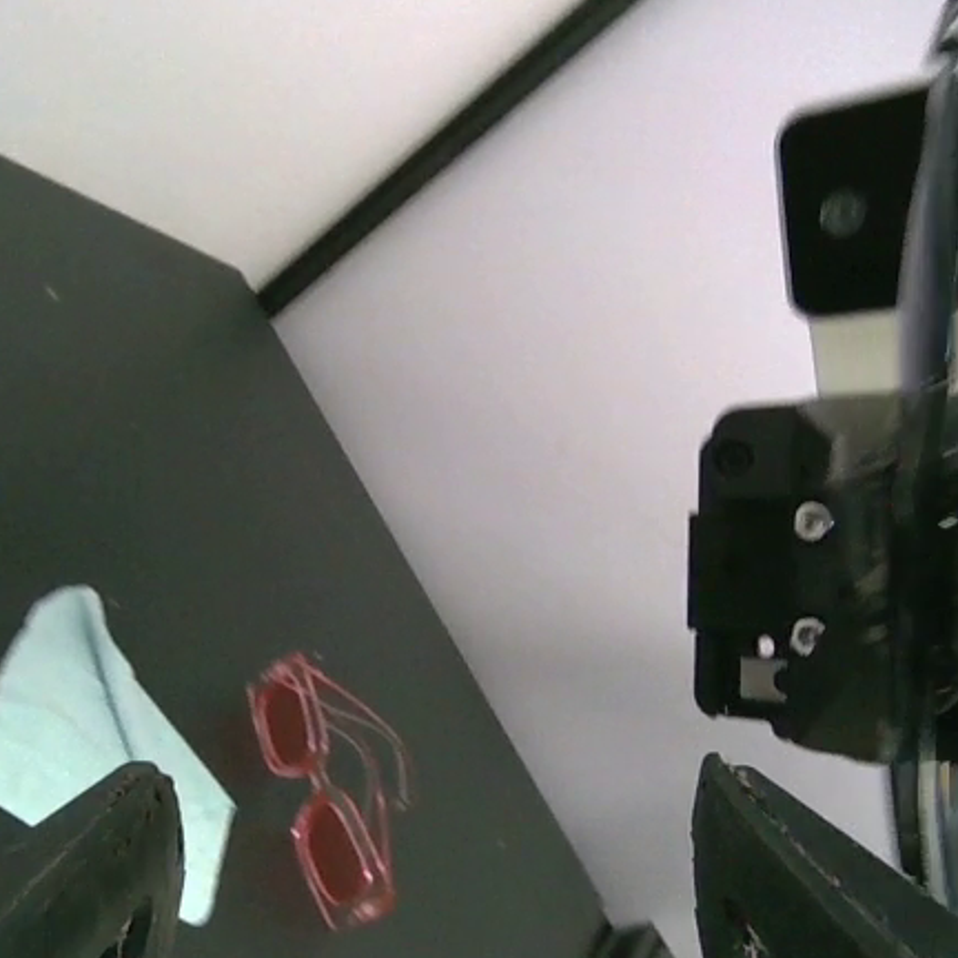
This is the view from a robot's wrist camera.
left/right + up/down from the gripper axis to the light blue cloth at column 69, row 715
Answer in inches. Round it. Left: 7 inches; down: 7 inches.
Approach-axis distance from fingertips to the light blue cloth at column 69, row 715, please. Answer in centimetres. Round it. Approx. 24 centimetres.
